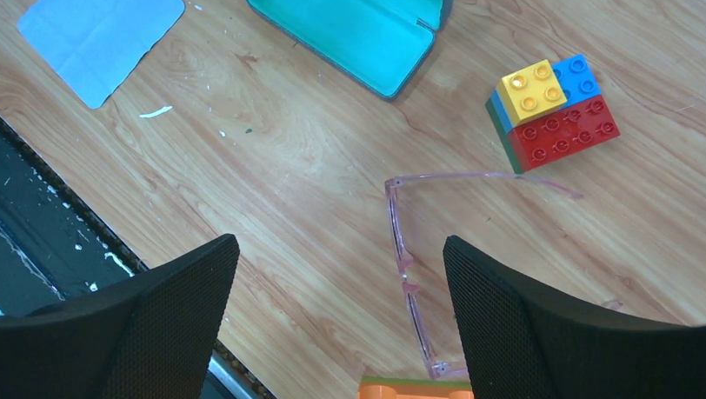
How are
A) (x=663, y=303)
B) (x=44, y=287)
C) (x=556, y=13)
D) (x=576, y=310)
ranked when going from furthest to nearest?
(x=44, y=287) > (x=556, y=13) > (x=663, y=303) > (x=576, y=310)

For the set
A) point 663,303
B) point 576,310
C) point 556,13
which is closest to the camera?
point 576,310

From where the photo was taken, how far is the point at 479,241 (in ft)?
0.976

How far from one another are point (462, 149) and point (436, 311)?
13.2 cm

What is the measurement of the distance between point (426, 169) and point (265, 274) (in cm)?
16.2

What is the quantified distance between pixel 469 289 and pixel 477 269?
0.011 m

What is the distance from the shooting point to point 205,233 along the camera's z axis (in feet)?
1.093

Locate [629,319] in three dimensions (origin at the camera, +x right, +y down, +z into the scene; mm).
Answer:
(55, 24, 75)

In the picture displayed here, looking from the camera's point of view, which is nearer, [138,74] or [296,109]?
[296,109]

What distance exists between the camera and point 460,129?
30.5 centimetres

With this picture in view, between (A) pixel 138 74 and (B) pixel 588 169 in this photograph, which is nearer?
(B) pixel 588 169

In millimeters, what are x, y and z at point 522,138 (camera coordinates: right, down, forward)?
(119, -43, 260)

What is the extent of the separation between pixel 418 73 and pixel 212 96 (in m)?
0.186

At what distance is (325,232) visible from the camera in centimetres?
31.7

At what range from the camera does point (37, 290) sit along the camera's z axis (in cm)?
35.0

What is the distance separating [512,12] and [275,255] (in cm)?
28.4

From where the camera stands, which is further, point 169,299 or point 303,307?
point 303,307

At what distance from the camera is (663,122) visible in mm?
283

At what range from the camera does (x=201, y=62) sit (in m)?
0.345

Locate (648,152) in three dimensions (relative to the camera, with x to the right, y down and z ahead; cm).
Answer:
(22.6, -3.6, 28.3)

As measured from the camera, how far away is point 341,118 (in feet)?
1.054

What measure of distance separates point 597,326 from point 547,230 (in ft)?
0.830

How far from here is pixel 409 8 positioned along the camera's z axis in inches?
11.68
